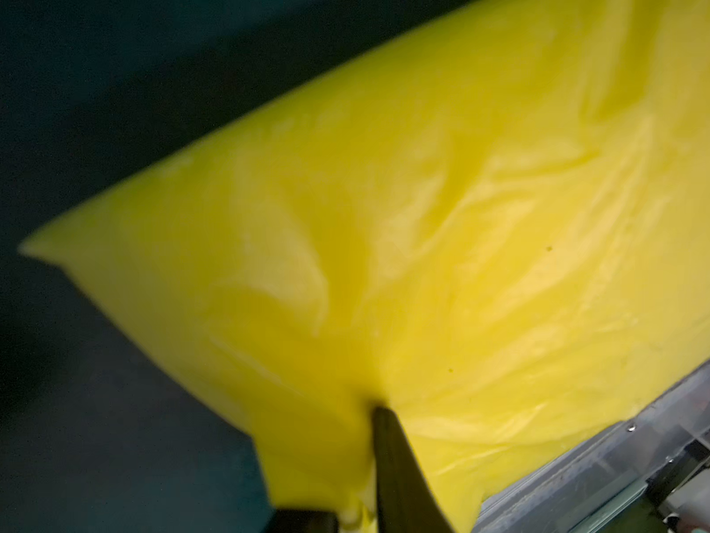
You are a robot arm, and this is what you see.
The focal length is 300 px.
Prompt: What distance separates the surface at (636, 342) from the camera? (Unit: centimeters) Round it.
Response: approximately 12 centimeters

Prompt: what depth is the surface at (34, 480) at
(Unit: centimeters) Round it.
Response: approximately 7 centimeters

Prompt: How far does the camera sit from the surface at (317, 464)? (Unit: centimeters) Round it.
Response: approximately 7 centimeters

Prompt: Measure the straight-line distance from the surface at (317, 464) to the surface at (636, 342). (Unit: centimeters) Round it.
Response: approximately 13 centimeters

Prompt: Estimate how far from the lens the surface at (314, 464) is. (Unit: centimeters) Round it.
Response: approximately 7 centimeters

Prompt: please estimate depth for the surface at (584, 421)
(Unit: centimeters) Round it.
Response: approximately 14 centimeters

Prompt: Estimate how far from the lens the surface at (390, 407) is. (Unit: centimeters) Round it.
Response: approximately 9 centimeters

